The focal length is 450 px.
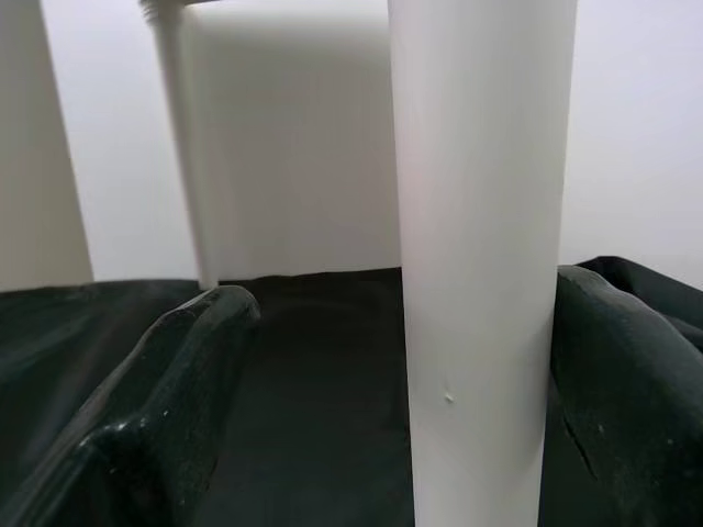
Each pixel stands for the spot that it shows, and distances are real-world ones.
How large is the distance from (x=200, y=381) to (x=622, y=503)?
0.063 meters

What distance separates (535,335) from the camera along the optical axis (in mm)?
82

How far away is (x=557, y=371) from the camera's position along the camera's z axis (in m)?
0.086

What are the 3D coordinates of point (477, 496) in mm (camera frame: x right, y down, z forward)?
(25, 48, 89)

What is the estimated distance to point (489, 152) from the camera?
0.071 metres

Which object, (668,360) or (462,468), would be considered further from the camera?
(462,468)

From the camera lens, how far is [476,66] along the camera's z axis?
6.8 centimetres

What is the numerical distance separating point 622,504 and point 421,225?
0.167ft

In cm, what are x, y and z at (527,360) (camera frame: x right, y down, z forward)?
(3.3, 1.9, 8.3)

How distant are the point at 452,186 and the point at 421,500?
72mm

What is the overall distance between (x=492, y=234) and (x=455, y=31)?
0.032 m

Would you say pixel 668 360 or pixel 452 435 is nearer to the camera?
pixel 668 360

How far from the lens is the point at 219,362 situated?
7.2cm

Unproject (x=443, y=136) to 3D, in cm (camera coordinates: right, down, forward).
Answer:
(1.5, -2.0, 7.3)

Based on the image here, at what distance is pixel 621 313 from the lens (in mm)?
73

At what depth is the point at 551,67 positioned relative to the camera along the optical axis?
70 millimetres

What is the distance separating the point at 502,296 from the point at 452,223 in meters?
0.016

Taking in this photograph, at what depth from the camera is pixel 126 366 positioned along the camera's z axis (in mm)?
67

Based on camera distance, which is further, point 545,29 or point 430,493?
point 430,493

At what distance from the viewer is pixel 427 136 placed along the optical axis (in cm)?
7.4
